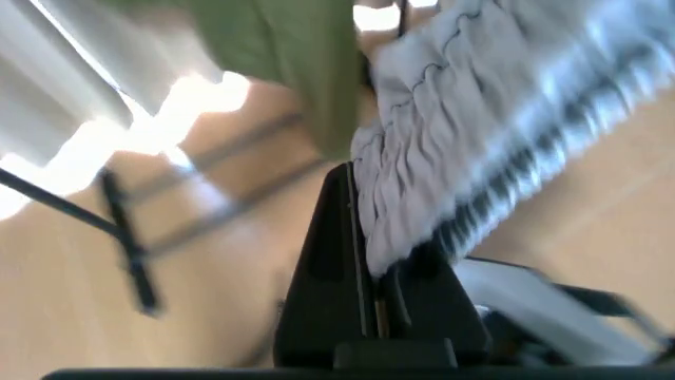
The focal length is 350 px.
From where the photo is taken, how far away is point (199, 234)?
798mm

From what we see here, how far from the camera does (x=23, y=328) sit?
2.404ft

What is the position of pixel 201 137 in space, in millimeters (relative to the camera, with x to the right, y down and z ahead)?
(-336, -131, 885)

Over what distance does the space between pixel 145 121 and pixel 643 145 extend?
125.4cm

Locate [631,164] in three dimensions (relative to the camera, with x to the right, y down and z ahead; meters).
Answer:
(0.738, -0.060, 0.847)

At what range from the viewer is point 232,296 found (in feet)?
2.453

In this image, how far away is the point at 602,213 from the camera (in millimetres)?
801

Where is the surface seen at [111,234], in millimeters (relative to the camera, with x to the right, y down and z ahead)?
(-488, 102, 757)

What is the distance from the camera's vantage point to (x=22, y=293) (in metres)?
0.757

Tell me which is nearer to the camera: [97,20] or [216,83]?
[97,20]

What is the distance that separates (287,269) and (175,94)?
517 mm

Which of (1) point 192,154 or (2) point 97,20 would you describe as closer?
(2) point 97,20

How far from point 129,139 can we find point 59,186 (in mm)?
193

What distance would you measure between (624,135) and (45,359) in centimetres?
143.6

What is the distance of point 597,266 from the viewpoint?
29.92 inches

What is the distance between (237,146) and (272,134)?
0.092m

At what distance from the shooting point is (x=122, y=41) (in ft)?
2.309

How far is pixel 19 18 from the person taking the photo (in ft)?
1.874

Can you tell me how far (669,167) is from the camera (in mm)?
841

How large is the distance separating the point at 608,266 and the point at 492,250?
0.248 metres
